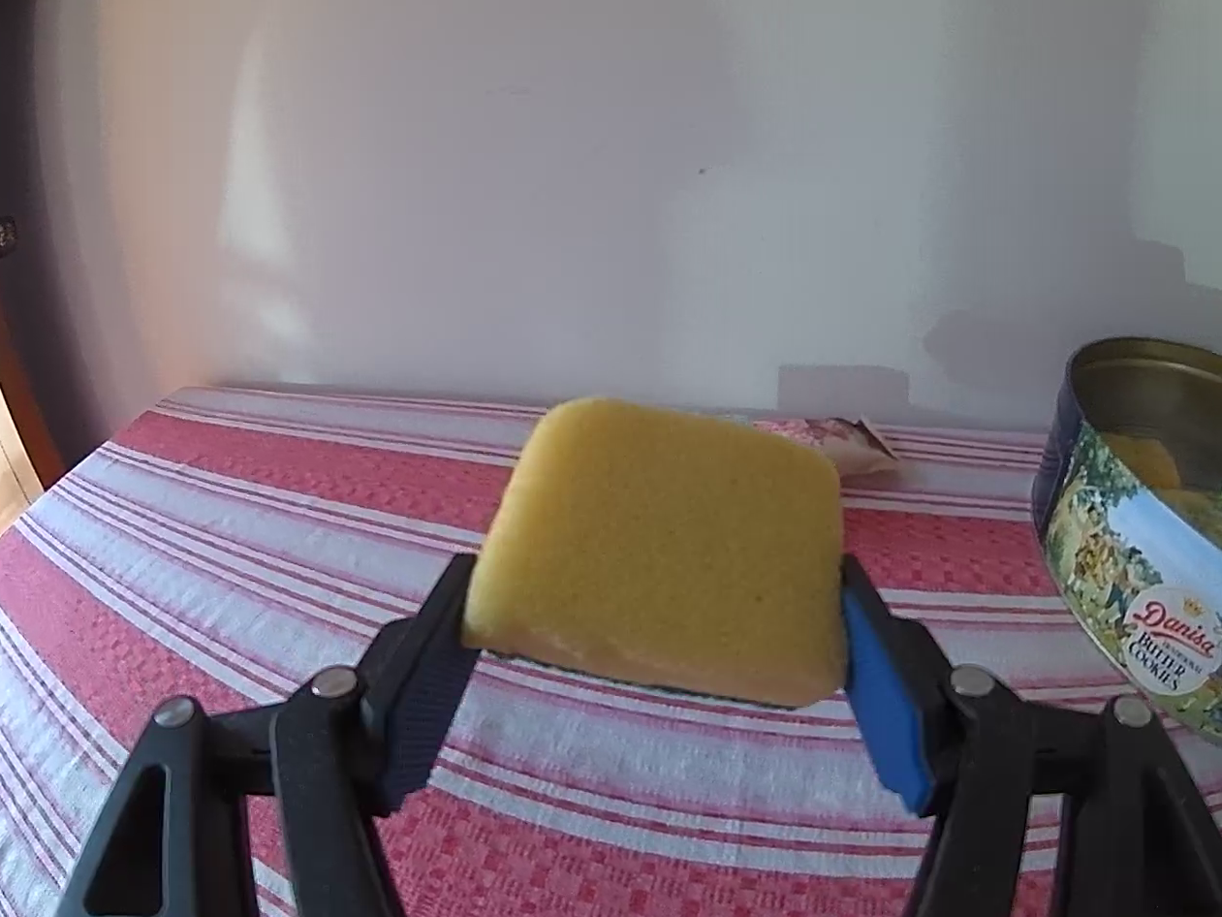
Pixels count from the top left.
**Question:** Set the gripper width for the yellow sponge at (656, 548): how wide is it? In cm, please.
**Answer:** 6.2 centimetres

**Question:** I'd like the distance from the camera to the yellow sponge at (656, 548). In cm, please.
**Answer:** 9.8 centimetres

